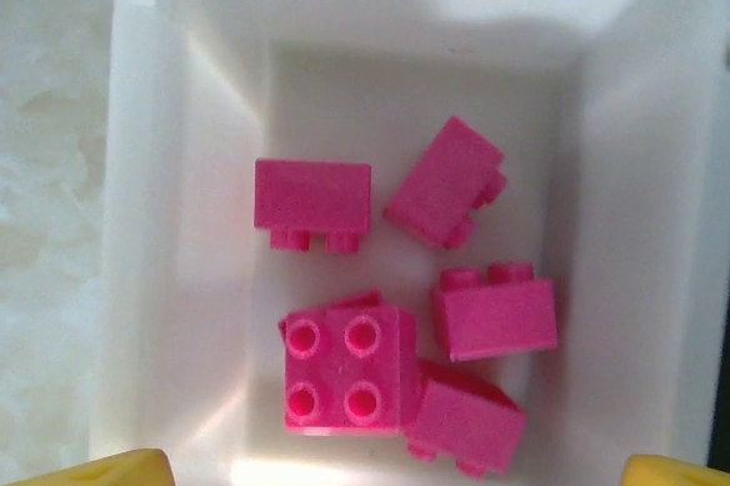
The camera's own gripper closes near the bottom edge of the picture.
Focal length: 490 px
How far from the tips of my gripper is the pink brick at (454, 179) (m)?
Close to 0.082m.

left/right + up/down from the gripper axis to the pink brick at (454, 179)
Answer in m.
Move 0.016m right and 0.042m up.

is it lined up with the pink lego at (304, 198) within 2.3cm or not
No.

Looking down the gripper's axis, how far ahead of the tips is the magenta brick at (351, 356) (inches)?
1.4in ahead.

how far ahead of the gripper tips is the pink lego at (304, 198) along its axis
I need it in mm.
The pink lego at (304, 198) is 64mm ahead.

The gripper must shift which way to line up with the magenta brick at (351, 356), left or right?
Left, as far as I can tell.

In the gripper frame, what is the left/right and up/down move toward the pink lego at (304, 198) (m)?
You'd move 0.025m left and 0.038m up.

